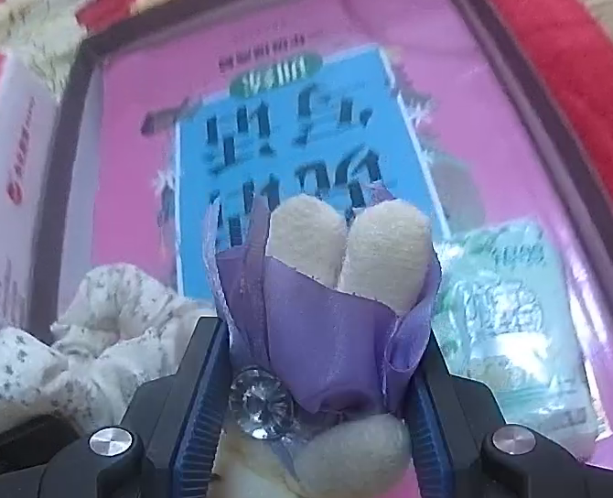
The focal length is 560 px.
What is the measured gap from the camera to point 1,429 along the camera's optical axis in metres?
0.118

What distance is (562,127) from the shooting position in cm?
19.3

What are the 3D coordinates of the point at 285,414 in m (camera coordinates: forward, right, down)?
(0.111, -0.004, 0.033)

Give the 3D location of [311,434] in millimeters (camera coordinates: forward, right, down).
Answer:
(108, 1, 37)

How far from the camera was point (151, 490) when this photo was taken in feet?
0.252

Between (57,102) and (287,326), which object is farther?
(57,102)

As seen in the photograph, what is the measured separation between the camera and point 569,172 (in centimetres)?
19.5

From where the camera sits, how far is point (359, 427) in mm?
103

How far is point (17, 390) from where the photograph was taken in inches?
4.72

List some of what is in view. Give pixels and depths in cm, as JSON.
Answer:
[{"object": "cream plush bunny", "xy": [329, 466], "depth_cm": 10.5}, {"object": "green packet", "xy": [507, 330], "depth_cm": 16.1}]

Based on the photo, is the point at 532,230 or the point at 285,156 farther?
the point at 285,156

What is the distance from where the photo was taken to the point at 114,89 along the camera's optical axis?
31.7 cm

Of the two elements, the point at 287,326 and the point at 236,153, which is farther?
the point at 236,153

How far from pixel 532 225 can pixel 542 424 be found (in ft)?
0.223

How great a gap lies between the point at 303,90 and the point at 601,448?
211 millimetres

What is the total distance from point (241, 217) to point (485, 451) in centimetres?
18.3

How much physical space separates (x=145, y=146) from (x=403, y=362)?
8.96 inches

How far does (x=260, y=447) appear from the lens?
0.374 feet
